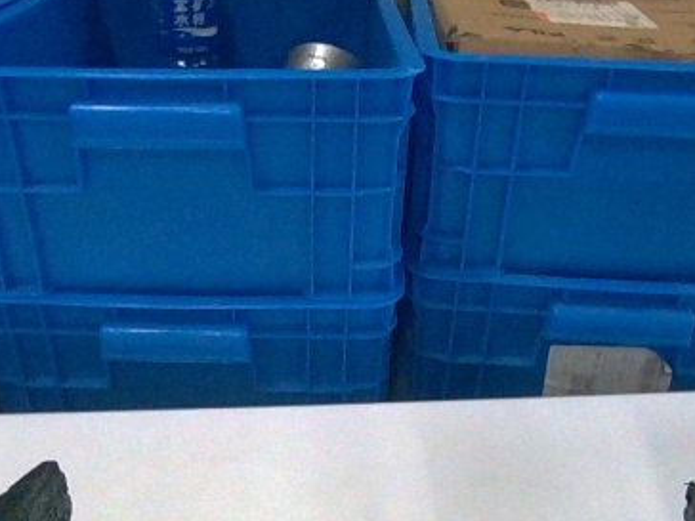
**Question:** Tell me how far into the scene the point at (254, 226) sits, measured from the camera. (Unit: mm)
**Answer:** 505

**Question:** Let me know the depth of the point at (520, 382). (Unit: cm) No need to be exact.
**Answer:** 61

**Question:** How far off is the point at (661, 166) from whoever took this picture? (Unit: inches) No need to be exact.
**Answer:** 21

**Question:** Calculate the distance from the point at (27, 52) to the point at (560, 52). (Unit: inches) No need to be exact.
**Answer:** 16

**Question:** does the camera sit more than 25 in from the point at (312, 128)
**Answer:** Nope.

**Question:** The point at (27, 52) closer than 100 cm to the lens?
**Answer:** Yep.

